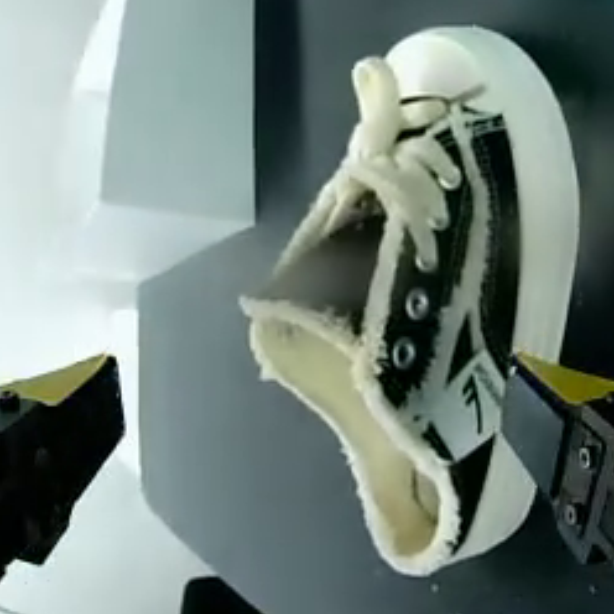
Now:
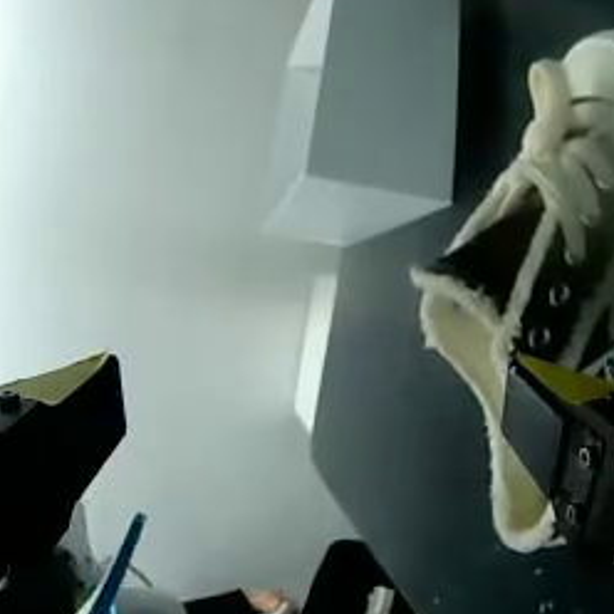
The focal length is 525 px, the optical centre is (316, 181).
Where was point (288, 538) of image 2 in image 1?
[136, 584]
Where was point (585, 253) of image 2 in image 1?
[437, 258]
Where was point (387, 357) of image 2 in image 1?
[208, 393]
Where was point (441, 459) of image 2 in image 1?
[289, 489]
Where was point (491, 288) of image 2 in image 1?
[341, 307]
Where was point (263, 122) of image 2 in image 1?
[46, 154]
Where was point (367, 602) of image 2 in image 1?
out of view
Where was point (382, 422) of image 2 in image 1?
[213, 458]
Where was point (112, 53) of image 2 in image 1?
out of view
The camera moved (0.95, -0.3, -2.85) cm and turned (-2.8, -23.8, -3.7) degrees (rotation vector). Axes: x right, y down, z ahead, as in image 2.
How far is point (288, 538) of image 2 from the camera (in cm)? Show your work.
Match in image 1: (136, 584)
Lens distortion: too large to triangulate
Depth ~ 153.2 cm
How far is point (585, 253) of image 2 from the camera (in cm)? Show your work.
Match in image 1: (437, 258)
Lens distortion: too large to triangulate
Depth ~ 18.2 cm
